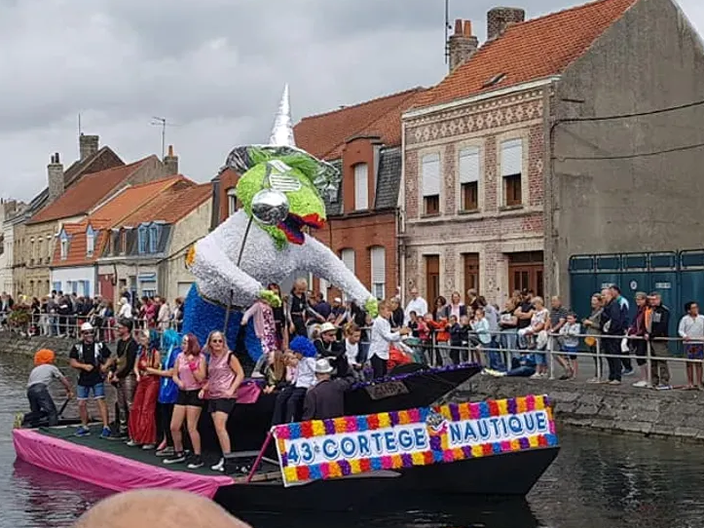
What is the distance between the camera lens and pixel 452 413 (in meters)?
13.0

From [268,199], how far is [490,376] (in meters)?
10.9

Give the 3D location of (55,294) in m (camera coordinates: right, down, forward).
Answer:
(-12.42, 1.29, 50.71)

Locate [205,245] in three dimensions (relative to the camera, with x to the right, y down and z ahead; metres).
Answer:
(-1.64, -0.21, 13.67)

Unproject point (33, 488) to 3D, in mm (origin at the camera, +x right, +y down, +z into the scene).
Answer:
(-3871, 2733, 14688)

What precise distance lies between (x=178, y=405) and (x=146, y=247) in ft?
120

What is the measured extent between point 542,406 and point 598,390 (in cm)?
691

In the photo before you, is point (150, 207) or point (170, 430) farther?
point (150, 207)

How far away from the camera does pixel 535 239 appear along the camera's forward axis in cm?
3014

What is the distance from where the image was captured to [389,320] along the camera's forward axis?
25.0 metres

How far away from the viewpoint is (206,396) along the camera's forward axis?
1345cm

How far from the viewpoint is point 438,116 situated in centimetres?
3339

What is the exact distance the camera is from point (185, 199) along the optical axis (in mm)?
50884

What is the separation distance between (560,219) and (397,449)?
17957 mm

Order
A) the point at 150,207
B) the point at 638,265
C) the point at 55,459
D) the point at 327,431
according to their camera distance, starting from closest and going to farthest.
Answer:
the point at 327,431 → the point at 55,459 → the point at 638,265 → the point at 150,207

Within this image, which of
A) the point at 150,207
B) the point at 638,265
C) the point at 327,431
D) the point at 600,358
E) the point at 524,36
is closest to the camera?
the point at 327,431

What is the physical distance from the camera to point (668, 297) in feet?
86.5

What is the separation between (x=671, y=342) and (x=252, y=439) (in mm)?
13773

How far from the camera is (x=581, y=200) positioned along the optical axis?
30.1 metres

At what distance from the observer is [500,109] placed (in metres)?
31.1

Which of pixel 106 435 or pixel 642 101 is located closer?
pixel 106 435

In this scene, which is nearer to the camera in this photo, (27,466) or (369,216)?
(27,466)

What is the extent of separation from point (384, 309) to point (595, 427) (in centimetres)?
459
